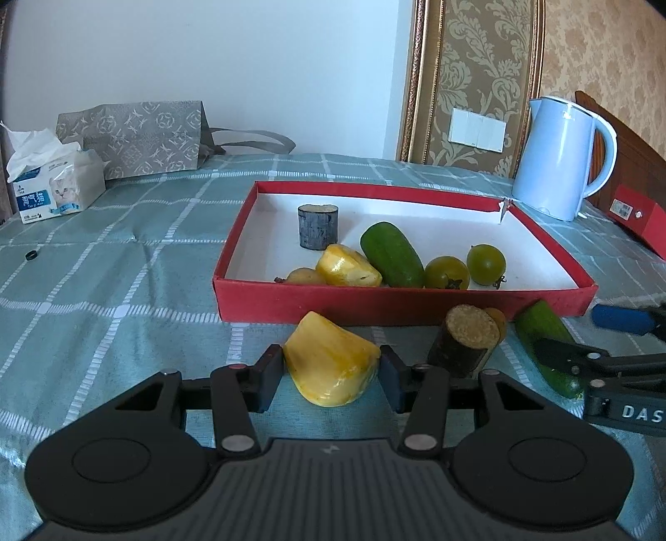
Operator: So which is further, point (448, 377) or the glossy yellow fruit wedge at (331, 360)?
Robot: The glossy yellow fruit wedge at (331, 360).
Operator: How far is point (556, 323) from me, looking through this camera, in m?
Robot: Around 0.169 metres.
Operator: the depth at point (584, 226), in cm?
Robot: Around 47.1 centimetres.
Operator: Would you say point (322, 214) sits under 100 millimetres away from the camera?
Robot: No.
